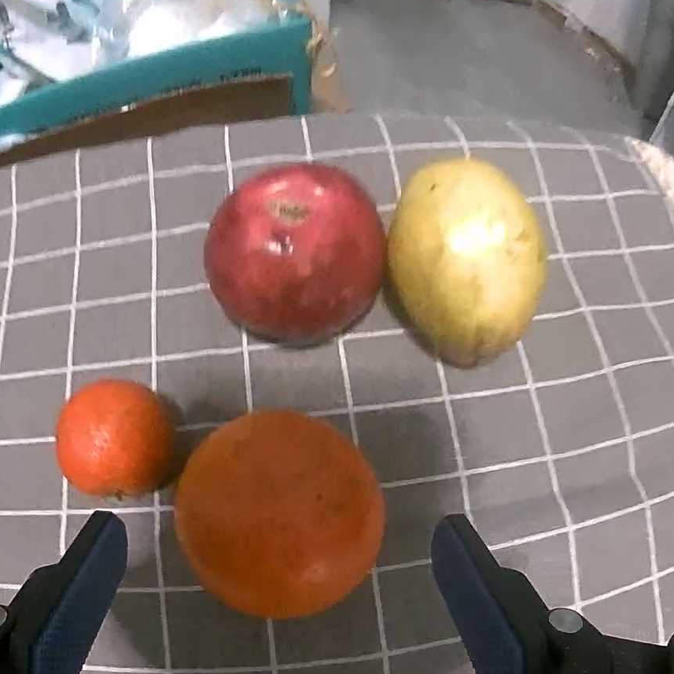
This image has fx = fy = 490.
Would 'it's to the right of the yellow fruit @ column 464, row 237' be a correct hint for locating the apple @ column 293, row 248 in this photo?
No
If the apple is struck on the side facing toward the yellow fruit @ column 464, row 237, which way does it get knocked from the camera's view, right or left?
Left
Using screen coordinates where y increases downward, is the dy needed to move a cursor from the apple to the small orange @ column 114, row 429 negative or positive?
Positive
